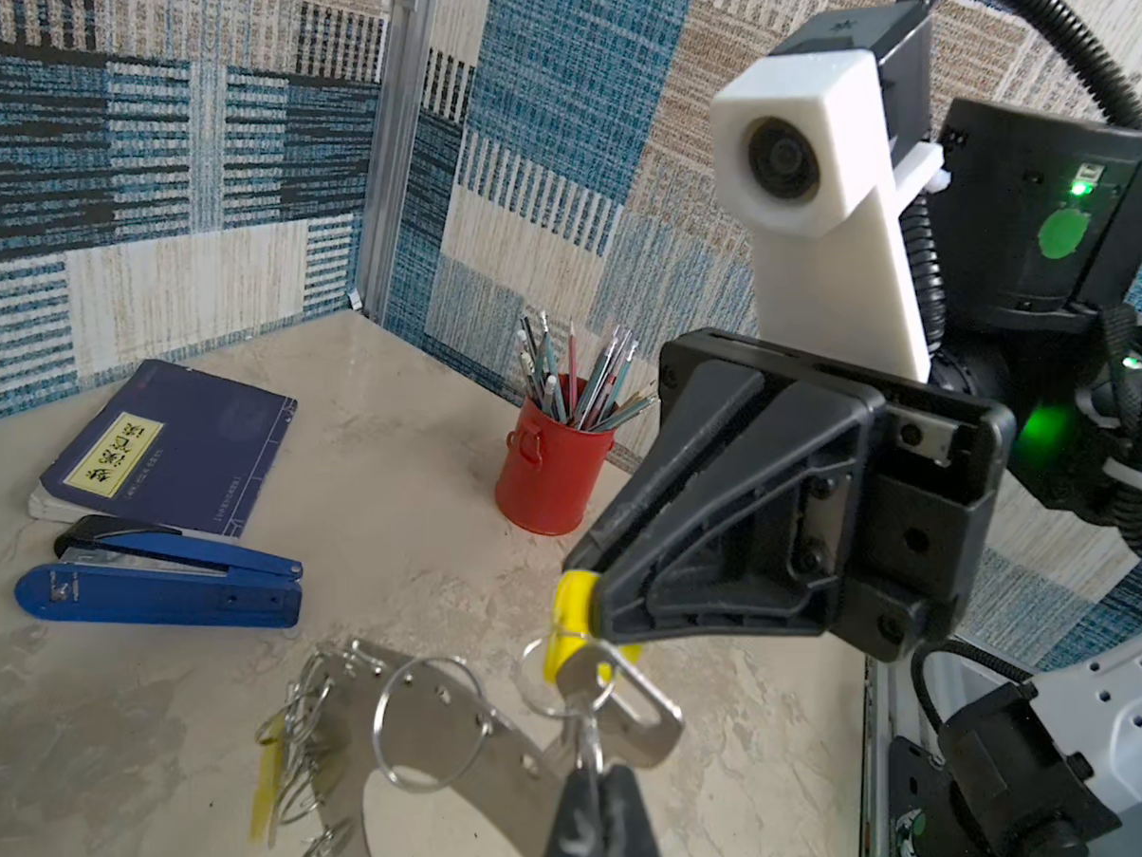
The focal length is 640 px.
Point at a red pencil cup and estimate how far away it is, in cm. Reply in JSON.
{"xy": [542, 489], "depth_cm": 58.3}
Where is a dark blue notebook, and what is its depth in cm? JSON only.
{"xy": [174, 454], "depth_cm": 51.2}
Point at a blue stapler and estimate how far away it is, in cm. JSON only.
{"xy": [131, 572], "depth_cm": 39.7}
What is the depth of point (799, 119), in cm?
13.7
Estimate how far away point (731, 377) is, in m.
0.182
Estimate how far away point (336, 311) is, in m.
0.813
